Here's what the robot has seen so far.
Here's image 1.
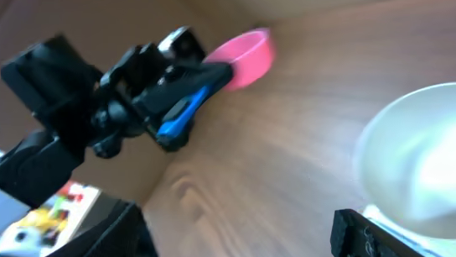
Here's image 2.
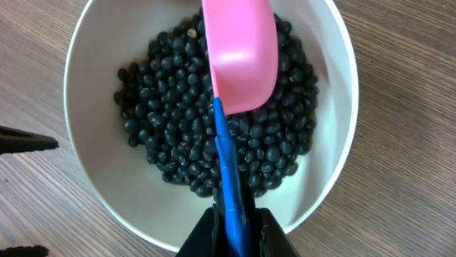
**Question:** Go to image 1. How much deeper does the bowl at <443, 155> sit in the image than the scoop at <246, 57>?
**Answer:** Around 8.6 cm

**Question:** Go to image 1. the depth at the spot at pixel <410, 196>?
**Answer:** Around 31.6 cm

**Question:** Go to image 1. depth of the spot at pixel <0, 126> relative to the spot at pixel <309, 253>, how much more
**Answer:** Around 34.5 cm

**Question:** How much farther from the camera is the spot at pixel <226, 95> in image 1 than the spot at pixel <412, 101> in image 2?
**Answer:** 72.1 cm

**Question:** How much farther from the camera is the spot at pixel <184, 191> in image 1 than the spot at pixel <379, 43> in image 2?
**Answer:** 63.5 cm

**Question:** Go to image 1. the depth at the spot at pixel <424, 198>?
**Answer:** Around 30.7 cm

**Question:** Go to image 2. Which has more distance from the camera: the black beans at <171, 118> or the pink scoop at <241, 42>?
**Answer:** The black beans

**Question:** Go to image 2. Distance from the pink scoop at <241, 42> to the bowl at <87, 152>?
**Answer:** Around 12.2 cm

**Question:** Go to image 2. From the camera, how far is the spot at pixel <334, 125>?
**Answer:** Around 13.9 cm

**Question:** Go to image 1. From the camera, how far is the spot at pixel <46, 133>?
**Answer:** Around 30.2 cm

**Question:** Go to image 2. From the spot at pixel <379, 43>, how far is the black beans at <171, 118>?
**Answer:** Around 16.3 cm

